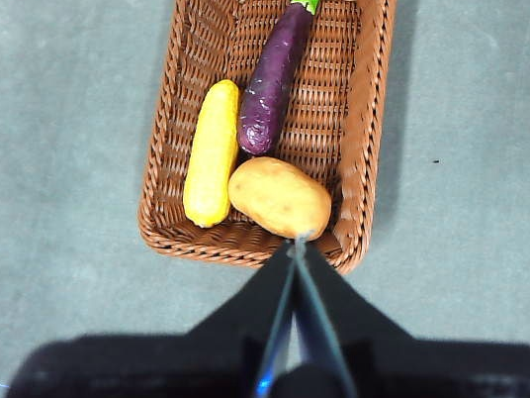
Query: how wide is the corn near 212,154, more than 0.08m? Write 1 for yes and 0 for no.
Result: 0
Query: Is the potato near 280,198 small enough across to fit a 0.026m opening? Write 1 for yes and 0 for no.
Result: 0
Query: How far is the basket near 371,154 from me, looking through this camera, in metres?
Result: Around 0.350m.
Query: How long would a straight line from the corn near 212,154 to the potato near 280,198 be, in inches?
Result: That's roughly 3.0in.
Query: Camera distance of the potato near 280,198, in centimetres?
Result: Close to 34.6cm.
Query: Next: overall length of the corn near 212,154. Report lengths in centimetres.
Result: It's about 13.2cm long.
